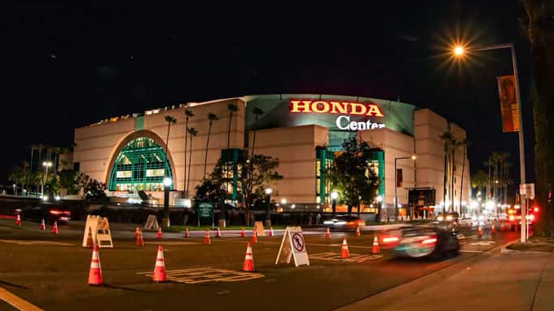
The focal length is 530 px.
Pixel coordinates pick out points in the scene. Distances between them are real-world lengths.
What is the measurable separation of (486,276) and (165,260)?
9.53m

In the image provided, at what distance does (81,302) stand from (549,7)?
13084 millimetres

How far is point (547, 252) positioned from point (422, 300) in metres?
12.4

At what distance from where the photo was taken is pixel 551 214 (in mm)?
30134

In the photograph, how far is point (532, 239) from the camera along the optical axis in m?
26.5

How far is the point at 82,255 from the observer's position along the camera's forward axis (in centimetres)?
1688

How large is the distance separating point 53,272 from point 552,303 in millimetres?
10806

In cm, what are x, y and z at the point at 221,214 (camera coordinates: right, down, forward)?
(-462, 489, 4362)

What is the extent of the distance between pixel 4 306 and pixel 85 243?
12.6 meters

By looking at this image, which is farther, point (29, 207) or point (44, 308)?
point (29, 207)

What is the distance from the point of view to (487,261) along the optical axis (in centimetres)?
1758

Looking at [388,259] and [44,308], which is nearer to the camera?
[44,308]

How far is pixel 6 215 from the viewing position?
168ft

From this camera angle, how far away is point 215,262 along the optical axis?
1689 centimetres

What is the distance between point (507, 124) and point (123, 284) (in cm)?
1891

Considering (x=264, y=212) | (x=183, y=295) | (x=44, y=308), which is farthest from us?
(x=264, y=212)

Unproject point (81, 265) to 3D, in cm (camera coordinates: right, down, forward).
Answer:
(-531, 300, 1430)

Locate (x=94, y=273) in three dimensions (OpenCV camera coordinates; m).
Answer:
(-3.73, 2.43, 10.76)

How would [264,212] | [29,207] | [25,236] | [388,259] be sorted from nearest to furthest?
[388,259] → [25,236] → [29,207] → [264,212]

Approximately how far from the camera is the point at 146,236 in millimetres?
30528

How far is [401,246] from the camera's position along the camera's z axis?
18512mm

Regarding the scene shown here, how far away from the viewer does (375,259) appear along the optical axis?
62.6 feet
